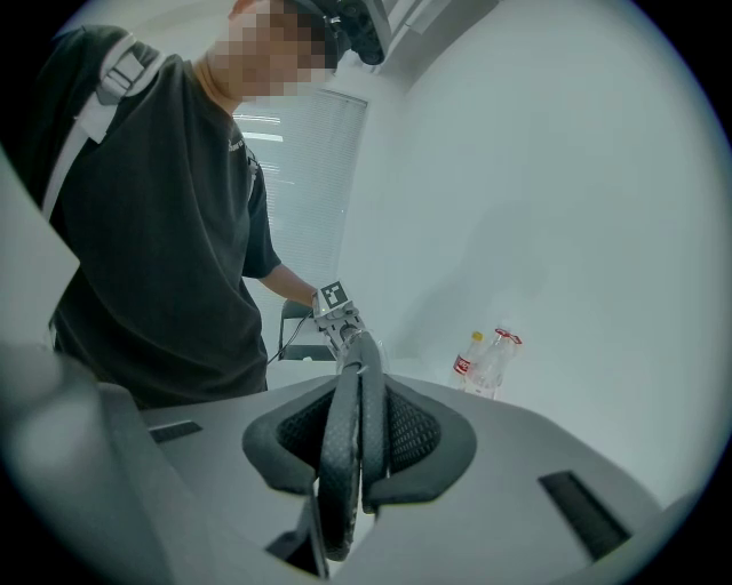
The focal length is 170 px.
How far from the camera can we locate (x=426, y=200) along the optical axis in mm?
711

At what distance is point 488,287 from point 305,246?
3.822ft

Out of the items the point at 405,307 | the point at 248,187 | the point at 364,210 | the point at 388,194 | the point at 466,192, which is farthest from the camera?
the point at 364,210

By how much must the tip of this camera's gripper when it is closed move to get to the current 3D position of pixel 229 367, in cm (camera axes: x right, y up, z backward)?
(-16.3, -4.3, -6.5)

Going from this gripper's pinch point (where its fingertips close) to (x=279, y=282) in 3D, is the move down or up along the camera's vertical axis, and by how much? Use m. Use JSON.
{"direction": "up", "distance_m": 0.071}

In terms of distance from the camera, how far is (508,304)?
1.206ft

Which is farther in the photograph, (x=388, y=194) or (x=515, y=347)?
(x=388, y=194)

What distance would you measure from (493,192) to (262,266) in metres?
0.671

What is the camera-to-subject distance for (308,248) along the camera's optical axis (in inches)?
48.41

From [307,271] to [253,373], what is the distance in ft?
3.706

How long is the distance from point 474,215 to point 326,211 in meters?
1.006

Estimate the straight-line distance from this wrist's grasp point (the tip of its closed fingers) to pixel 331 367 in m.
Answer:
0.492

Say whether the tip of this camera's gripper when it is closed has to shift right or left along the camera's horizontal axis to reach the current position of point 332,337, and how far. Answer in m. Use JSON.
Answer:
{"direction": "left", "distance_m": 0.070}

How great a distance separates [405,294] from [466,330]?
1.207 feet

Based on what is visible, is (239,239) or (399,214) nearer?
(239,239)

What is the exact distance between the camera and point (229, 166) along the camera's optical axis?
0.164 m

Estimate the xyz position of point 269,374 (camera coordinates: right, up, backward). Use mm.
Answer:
(-281, -245, -435)

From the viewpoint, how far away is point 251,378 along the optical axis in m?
0.205

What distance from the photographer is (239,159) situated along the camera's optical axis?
0.605ft

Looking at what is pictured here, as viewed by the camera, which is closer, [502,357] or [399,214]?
[502,357]

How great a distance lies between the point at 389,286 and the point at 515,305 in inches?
26.28

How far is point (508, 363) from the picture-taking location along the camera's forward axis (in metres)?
0.342

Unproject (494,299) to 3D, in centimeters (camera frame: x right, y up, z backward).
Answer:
(34.8, -2.7, -40.7)

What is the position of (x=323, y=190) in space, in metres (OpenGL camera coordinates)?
(-0.313, 0.725, -1.138)

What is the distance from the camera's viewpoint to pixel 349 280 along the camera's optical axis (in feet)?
4.320

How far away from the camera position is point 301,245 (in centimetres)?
121.3

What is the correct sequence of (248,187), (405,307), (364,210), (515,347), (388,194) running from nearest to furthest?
1. (248,187)
2. (515,347)
3. (405,307)
4. (388,194)
5. (364,210)
